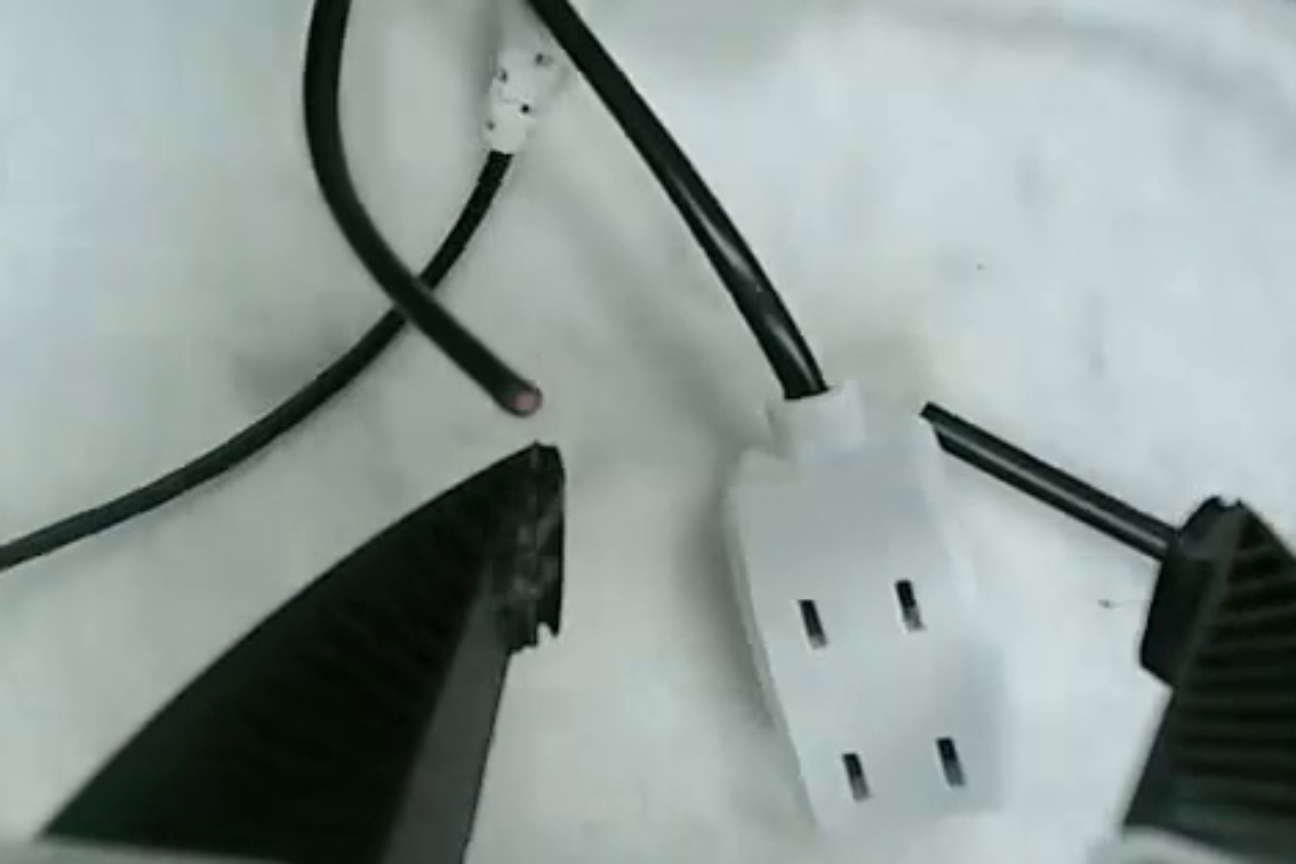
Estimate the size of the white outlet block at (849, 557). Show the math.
True size ≈ 5.8 cm
Edge pixels: (808, 396), (917, 820)
Size in the image = √((917 − 808)² + (820 − 396)²) = 438 px
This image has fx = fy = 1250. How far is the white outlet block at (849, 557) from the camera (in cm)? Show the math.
Depth = focal length × true size / size in the image = 1250 × 5.8 / 438 = 16.6 cm
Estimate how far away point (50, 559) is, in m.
0.239
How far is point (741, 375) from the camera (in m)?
0.187
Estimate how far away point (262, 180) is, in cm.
21.8
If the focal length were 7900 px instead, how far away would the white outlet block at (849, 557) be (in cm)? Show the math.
Depth = focal length × true size / size in the image = 7900 × 5.8 / 438 = 104.6 cm
